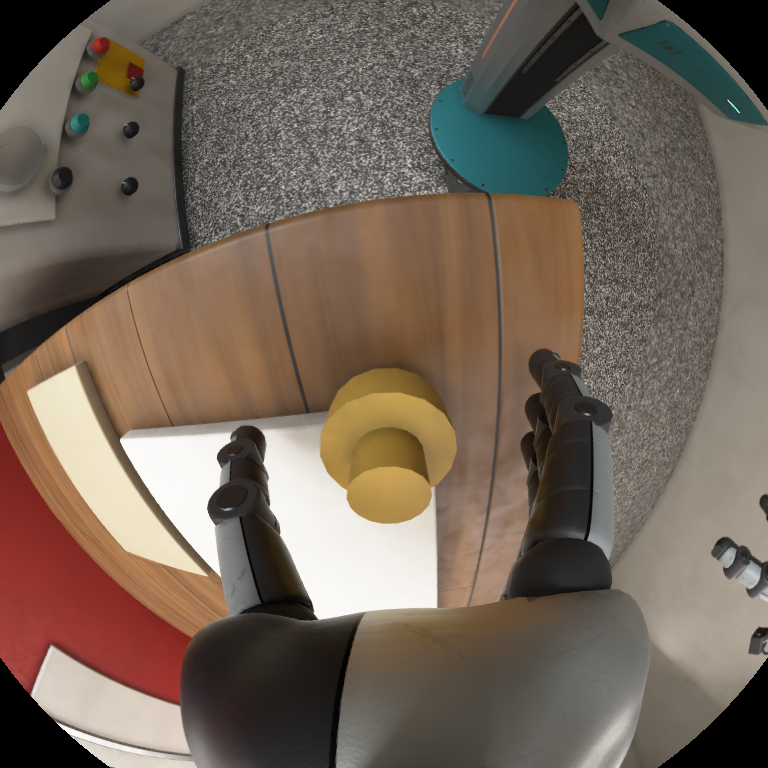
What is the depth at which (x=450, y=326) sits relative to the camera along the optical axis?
16.3cm

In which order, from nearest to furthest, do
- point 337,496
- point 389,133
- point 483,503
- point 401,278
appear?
point 401,278
point 337,496
point 483,503
point 389,133

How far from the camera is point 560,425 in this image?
0.219ft

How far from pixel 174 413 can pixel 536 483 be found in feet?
0.83

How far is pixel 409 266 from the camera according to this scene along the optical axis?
149 mm

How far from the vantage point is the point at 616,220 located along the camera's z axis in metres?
0.79

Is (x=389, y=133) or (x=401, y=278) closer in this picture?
(x=401, y=278)

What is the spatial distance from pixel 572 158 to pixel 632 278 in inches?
23.68

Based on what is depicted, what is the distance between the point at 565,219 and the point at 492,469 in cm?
19.0

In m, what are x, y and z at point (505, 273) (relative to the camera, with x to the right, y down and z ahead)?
(0.072, -0.065, 0.149)

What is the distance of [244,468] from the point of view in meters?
0.10

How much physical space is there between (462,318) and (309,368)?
9.8 cm

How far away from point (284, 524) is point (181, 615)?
0.83 metres

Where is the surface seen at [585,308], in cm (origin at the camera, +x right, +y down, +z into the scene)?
(85.4, -32.0, 96.5)

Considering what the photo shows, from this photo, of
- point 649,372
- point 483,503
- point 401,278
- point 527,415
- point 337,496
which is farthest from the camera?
point 649,372

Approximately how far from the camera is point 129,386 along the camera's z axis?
0.18 metres

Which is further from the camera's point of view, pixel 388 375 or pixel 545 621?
pixel 388 375

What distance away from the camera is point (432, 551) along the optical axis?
0.22m

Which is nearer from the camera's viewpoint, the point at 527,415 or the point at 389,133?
the point at 527,415

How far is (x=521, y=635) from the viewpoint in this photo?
0.02 metres

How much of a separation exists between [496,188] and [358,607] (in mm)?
935

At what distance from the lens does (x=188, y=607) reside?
1.400 feet

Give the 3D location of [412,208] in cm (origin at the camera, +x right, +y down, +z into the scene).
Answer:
(1.6, -9.6, 13.5)
